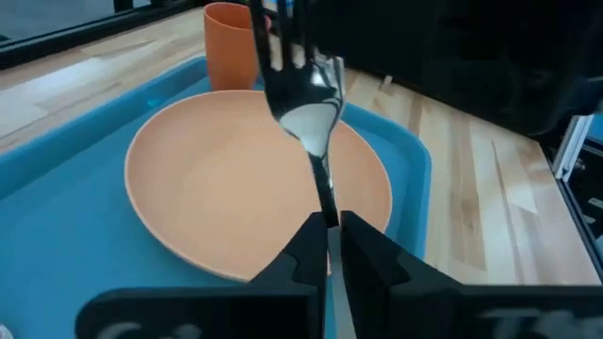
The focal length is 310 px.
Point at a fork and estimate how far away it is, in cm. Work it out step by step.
Pixel: (302, 88)
Edges: (273, 117), (343, 103)
Apparent size = √((343 - 273)² + (117 - 103)²) = 71 px
Physical size ≈ 2.1 cm
Distance from the camera = focal length · physical size / apparent size = 310 · 2.1 / 71 = 9.2 cm
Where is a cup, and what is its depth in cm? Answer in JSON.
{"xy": [233, 70], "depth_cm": 37.8}
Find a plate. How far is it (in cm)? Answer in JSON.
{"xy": [220, 187], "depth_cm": 30.6}
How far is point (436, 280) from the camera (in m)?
0.060
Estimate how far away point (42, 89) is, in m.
0.339
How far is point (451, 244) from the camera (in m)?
0.336
